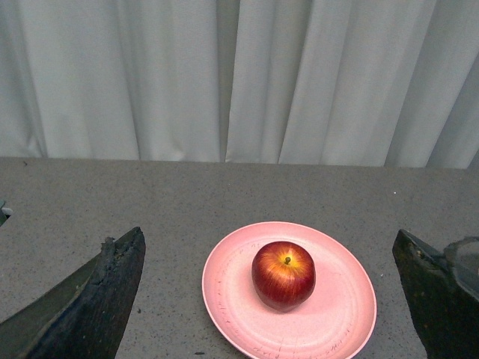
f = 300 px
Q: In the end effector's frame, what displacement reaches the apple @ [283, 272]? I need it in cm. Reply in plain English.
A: In the end effector's own frame, reaching the apple @ [283, 272] takes a move of 4.2cm right, 20.0cm down and 17.4cm forward.
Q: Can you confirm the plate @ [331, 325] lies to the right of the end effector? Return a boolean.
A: True
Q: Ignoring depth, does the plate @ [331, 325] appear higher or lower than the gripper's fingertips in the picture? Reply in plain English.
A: In the picture, the plate @ [331, 325] appears lower than the gripper's fingertips.
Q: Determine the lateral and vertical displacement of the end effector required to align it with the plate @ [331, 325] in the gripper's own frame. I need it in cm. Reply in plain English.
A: The sideways and vertical offset from the gripper's axis to the plate @ [331, 325] is 10.4cm right and 26.7cm down.
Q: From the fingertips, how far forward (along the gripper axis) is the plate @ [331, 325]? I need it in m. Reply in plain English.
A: Along where the gripper points, the separation between its tips and the plate @ [331, 325] is 0.150m.
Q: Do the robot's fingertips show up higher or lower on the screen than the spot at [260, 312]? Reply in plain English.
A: The robot's fingertips are higher in the picture.
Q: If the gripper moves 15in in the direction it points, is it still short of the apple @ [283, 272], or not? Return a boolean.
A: False
